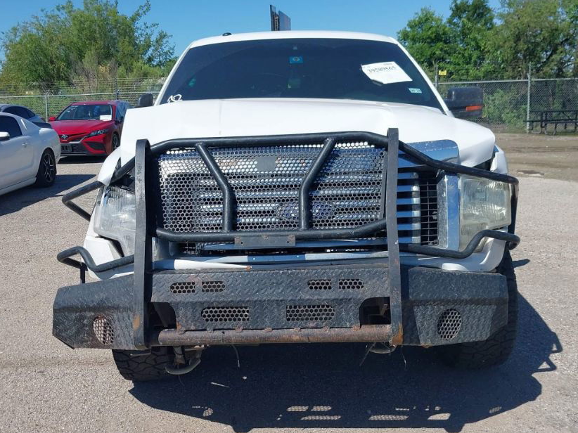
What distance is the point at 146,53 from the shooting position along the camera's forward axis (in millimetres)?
46666

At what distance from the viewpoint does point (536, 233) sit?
769 centimetres

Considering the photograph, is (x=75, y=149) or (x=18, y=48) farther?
(x=18, y=48)

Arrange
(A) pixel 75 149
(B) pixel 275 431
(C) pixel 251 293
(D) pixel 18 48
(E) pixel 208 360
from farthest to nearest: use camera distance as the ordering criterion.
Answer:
(D) pixel 18 48 > (A) pixel 75 149 > (E) pixel 208 360 > (B) pixel 275 431 > (C) pixel 251 293

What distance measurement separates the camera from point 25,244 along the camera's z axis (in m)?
7.39

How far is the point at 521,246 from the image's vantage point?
7.01 meters

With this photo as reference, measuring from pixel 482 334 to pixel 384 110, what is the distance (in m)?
1.18

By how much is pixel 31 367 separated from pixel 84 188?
145 centimetres

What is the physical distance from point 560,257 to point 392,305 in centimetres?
451

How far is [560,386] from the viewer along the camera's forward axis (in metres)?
3.68

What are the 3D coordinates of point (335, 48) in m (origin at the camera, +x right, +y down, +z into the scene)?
(0.34, -1.24, 4.77)

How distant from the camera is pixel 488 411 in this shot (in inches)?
134

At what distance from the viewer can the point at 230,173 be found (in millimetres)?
2882

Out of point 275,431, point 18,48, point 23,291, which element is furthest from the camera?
point 18,48

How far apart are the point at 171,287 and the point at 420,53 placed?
4515cm

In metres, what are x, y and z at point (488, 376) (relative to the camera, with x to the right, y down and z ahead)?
(1.16, 0.93, 3.80)

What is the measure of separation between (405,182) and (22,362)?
273 centimetres

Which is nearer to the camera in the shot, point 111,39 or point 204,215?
point 204,215

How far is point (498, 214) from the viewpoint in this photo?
3.10 m

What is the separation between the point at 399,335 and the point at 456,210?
64 cm

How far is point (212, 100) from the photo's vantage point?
3943mm

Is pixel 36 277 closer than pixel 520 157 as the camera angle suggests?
Yes

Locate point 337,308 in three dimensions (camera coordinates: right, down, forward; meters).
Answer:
(0.20, 0.39, 2.70)
